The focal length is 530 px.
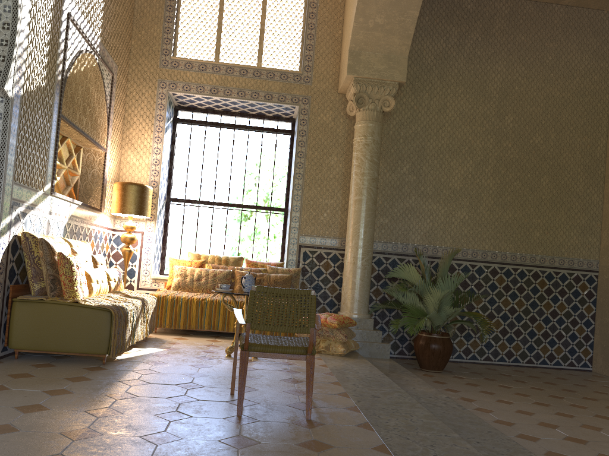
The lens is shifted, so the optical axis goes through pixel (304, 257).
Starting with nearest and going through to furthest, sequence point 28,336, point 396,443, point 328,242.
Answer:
point 396,443, point 28,336, point 328,242

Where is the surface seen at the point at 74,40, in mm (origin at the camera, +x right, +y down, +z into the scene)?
(-3488, -3294, 7991)

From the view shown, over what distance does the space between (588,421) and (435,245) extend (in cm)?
521

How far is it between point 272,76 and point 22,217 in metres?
6.51

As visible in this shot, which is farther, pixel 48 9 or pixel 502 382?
pixel 502 382

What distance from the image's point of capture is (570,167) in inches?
474

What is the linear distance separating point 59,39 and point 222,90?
4.30 metres

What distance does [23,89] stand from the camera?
646 cm

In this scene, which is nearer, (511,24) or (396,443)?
(396,443)

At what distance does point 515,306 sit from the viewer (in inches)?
467

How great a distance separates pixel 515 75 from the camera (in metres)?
12.0

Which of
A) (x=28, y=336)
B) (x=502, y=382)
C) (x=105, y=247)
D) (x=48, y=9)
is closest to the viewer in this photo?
(x=28, y=336)

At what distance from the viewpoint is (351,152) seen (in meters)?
11.6

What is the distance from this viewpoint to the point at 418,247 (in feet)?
38.3

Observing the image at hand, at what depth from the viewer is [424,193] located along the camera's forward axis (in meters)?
11.7

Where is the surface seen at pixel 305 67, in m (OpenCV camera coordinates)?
(0.03, -4.16, 11.51)

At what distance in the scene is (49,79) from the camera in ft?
23.6

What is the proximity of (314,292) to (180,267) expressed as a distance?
610 cm

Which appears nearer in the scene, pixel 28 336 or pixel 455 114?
pixel 28 336

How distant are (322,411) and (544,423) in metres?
3.51

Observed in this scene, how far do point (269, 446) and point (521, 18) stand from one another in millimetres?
11748

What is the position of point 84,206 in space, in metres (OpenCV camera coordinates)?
(-3.76, -0.88, 9.02)

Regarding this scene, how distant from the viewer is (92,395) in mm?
5137
